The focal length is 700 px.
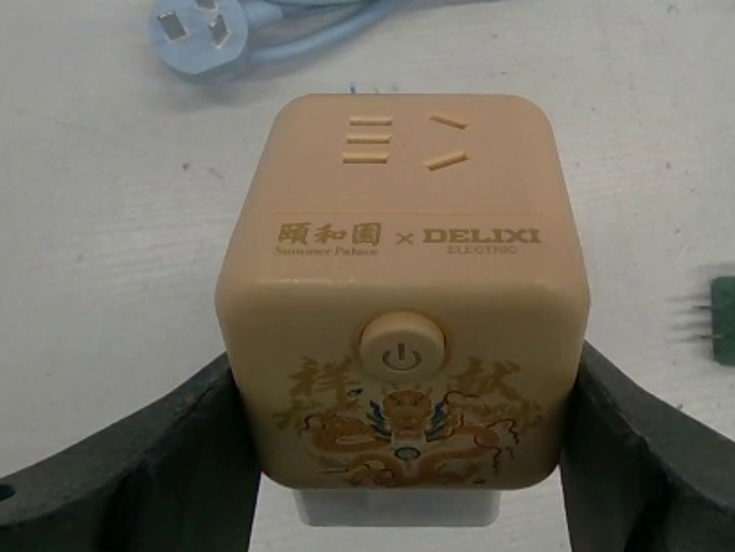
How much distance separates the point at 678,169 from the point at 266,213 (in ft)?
0.848

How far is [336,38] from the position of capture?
0.962 ft

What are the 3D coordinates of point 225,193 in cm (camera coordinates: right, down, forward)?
(-5.9, -3.5, 30.3)

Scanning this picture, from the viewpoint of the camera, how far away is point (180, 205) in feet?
0.991

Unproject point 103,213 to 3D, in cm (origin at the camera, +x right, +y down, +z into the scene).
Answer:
(-10.8, -2.6, 30.1)

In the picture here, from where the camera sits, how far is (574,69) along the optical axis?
0.310 m

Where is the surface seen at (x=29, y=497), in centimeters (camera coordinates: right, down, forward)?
(-3.5, 2.3, 7.9)

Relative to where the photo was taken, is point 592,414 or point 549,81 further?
point 549,81

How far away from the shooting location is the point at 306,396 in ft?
0.372

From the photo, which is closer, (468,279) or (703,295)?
(468,279)

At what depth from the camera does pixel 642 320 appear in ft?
1.008

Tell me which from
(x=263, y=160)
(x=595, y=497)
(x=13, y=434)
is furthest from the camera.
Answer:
(x=13, y=434)

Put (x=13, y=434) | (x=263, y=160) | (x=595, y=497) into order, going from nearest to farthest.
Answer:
(x=595, y=497)
(x=263, y=160)
(x=13, y=434)

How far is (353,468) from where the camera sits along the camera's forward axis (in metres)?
0.124

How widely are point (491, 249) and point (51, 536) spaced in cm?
6.4

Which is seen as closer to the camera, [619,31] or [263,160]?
[263,160]

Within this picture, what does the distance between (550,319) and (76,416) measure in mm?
248

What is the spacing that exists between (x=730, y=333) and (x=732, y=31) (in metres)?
0.147

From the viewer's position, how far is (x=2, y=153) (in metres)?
0.300

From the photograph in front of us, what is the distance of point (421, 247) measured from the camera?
103 mm

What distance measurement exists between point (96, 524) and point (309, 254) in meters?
0.045

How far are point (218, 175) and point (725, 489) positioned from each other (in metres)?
0.263

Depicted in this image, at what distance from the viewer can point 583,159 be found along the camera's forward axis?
0.309m
